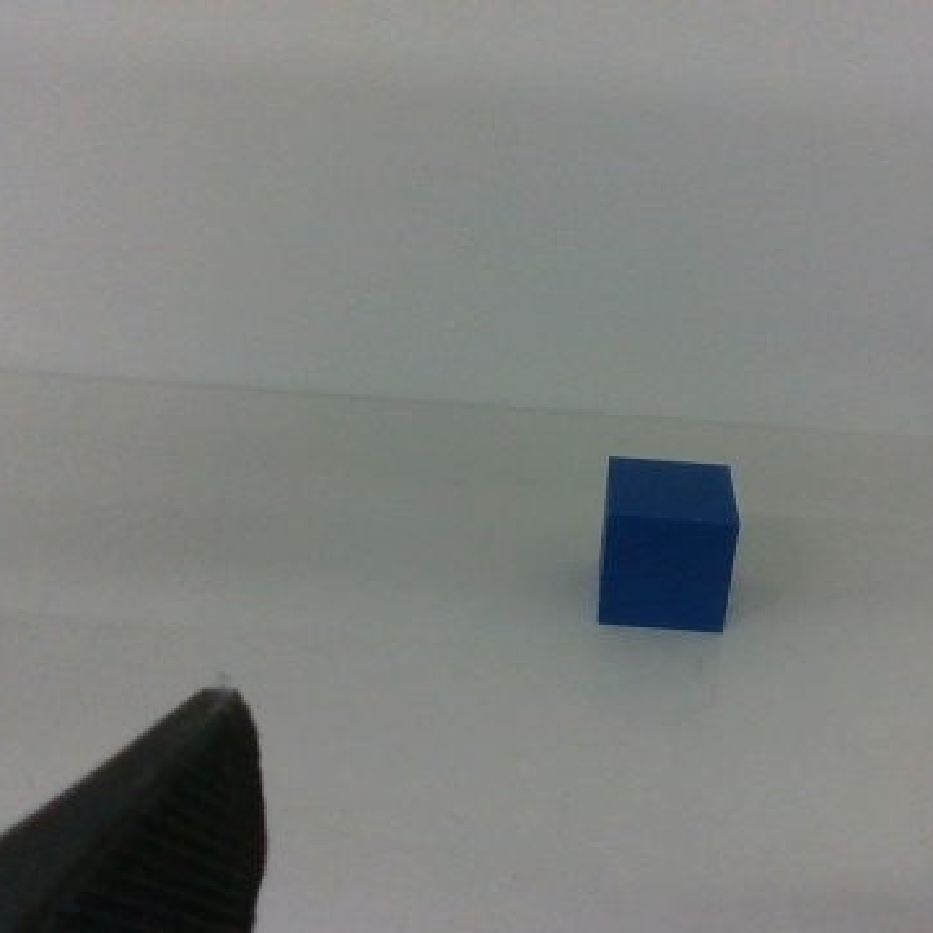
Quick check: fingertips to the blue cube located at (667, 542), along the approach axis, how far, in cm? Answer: 30.4cm
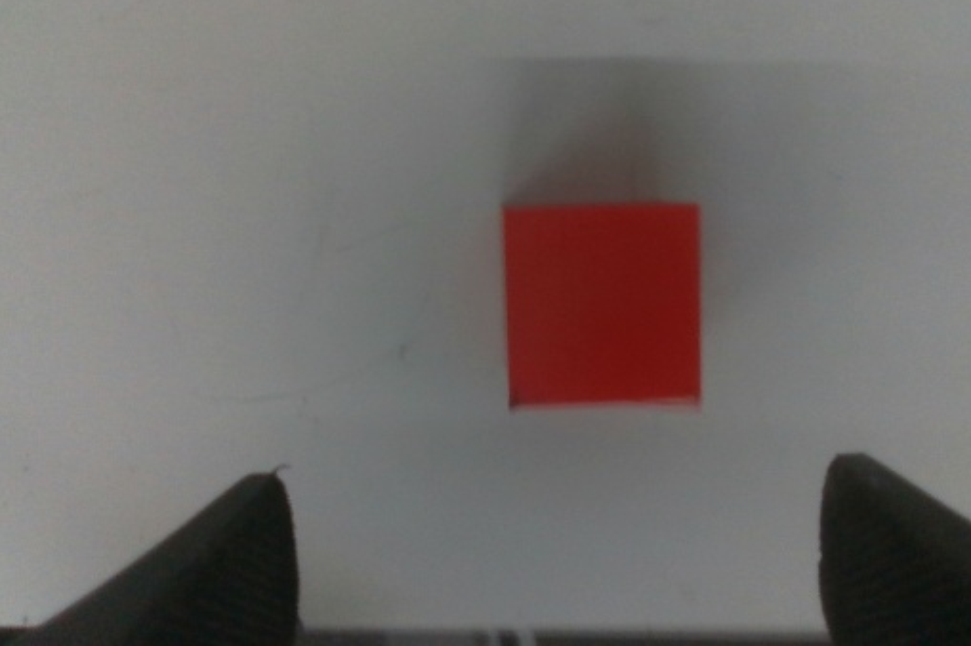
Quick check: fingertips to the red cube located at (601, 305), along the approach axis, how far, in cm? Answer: 8.8cm
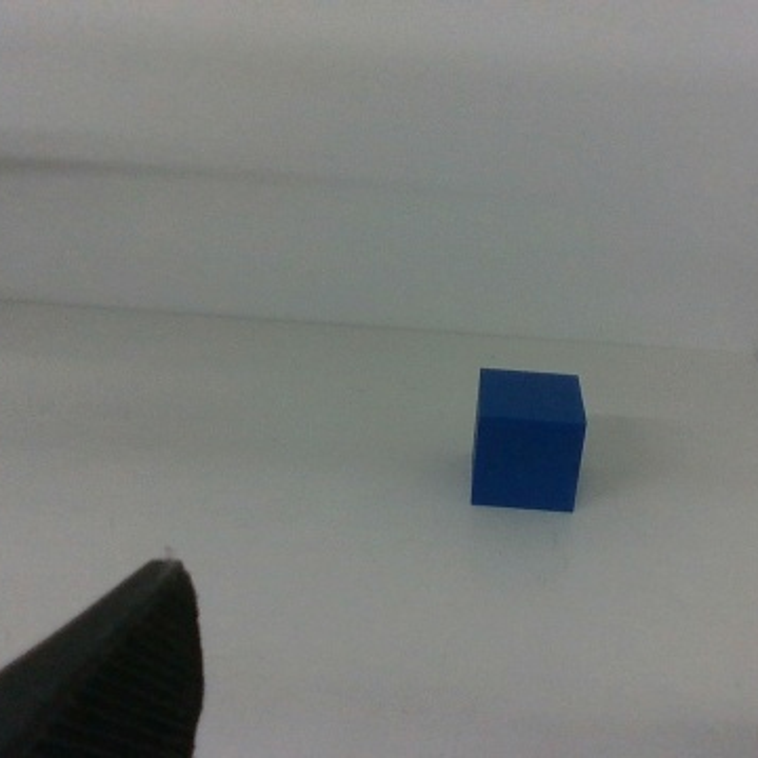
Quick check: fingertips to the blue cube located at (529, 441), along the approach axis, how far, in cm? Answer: 30.4cm
